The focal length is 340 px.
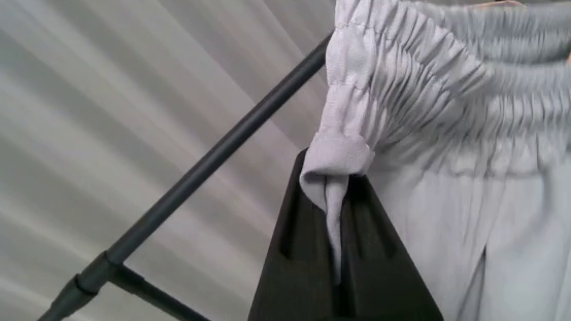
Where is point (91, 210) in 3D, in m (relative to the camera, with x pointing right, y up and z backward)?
(-0.544, -0.141, -0.940)

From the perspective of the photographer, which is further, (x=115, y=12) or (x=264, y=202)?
(x=264, y=202)

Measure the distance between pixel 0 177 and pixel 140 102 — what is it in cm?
38.2

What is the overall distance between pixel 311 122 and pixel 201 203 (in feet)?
1.439

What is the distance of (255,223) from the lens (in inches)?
44.86

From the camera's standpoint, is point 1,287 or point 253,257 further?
point 253,257

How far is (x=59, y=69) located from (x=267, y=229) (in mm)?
757

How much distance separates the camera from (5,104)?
821mm

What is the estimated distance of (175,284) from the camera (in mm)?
1082

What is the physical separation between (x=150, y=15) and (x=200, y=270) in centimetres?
78.3

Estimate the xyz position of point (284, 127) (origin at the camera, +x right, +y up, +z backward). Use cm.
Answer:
(-0.2, 10.7, -108.8)

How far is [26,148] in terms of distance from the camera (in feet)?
2.800

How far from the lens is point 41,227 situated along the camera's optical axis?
0.899 meters

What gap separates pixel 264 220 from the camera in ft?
3.745

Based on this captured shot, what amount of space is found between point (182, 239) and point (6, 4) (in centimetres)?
74.5

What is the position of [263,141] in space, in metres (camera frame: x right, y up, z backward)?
(-0.071, 0.060, -1.077)

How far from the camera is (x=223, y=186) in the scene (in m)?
1.071

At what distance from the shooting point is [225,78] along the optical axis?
0.990 m

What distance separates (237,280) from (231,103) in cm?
61.5

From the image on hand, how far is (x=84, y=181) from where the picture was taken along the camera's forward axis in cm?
92.1
